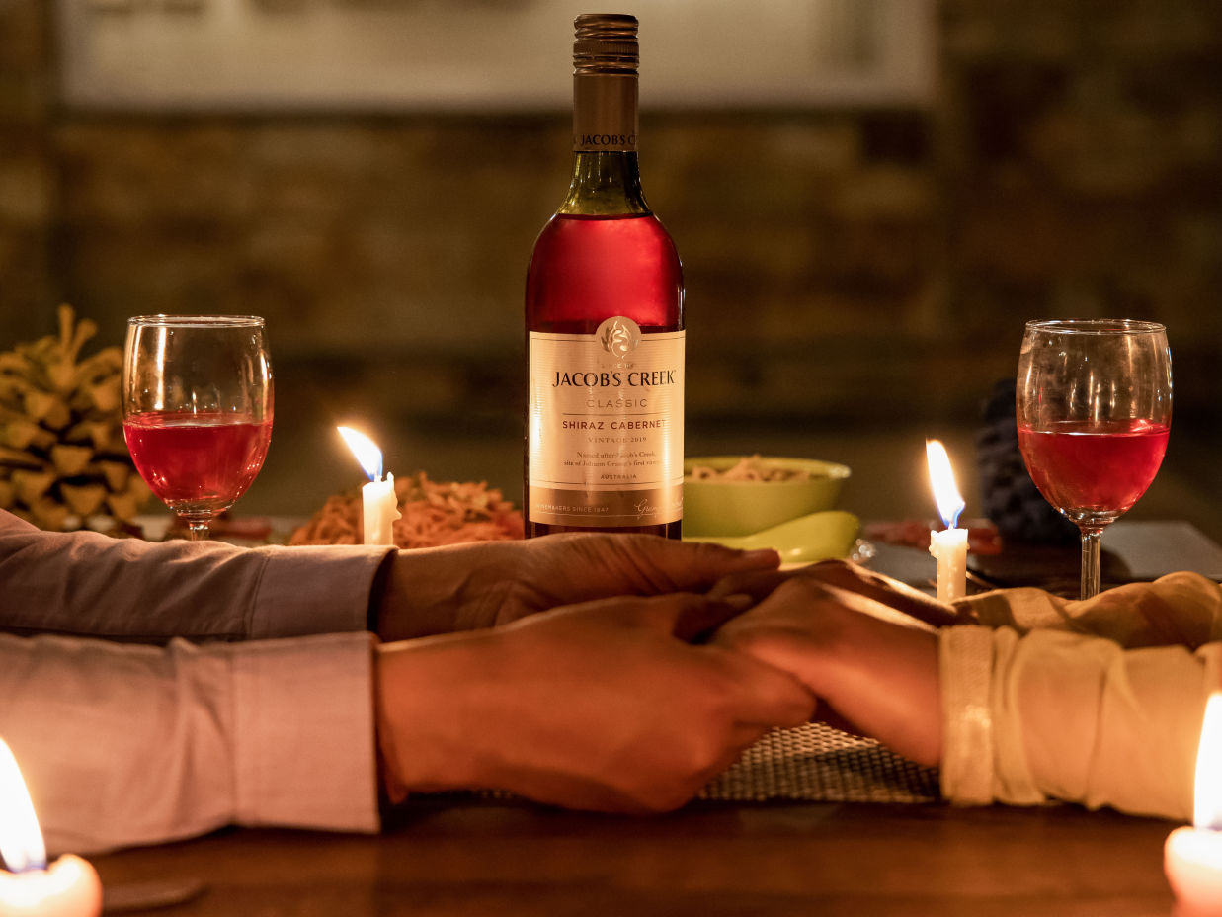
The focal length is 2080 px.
### What's the distance between the wine glass located at (1094, 420) and the decorative pine cone located at (1014, 478)?
9.8 inches

### Quick one: the woven placemat or the jacob's creek wine bottle located at (603, 318), which is farther out from the camera?
The jacob's creek wine bottle

### Along the viewing direction, how far away is the wine glass located at (1094, 420)?
39.1 inches

### Measure the width of the jacob's creek wine bottle located at (603, 318) from the image.
2.9 inches

### Give me the width of the wine glass located at (1094, 420), please.
2.9 inches

### Could you tell me the width of the lit candle located at (951, 535)?
0.7 inches

